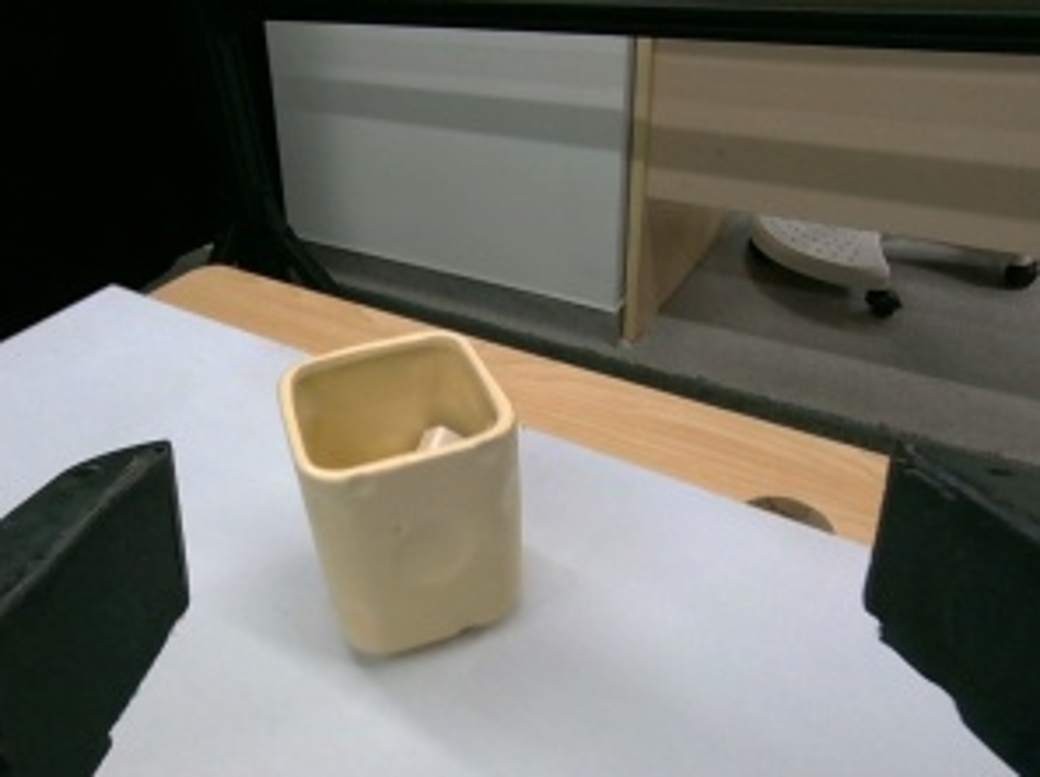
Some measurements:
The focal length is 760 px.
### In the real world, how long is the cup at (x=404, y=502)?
Approximately 5.0 inches.

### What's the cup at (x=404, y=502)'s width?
Approximately 3.0 inches.

